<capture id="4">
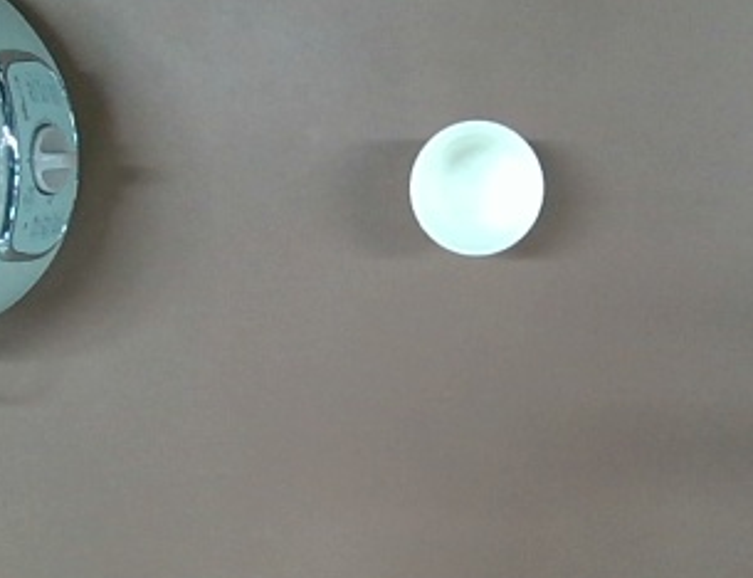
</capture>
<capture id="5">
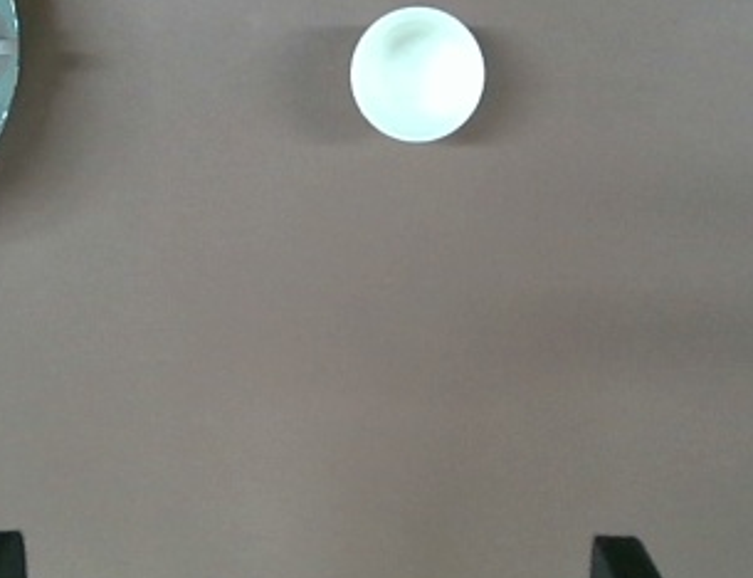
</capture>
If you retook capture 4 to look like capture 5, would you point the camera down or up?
down
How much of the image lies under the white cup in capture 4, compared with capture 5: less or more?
less
